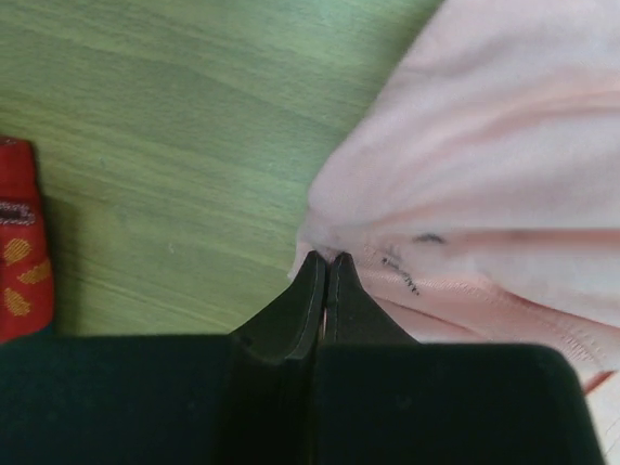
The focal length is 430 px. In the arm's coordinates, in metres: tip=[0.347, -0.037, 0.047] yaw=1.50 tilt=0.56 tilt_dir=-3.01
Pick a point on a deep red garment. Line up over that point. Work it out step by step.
Deep red garment: at (25, 265)
Where the gripper would land: (344, 229)
Gap right in the image ≈ -0.134 m
Gap up in the image ≈ -0.014 m
Image right, in the arm's axes = (cos(yaw), sin(yaw)) = (cos(1.50), sin(1.50)) = (0.071, 0.997)
Image up, in the arm's axes = (-sin(yaw), cos(yaw)) = (-0.997, 0.071)
Move = gap right × image right + gap up × image up = -0.134 × (0.071, 0.997) + (-0.014) × (-0.997, 0.071) = (0.004, -0.135) m
New position = tip + move = (0.347, -0.037) + (0.004, -0.135) = (0.351, -0.172) m
Distance to move = √(0.004² + (-0.135)²) = 0.135 m
Lined up before the move (within 0.02 m)? 0.135 ≥ 0.02, so no
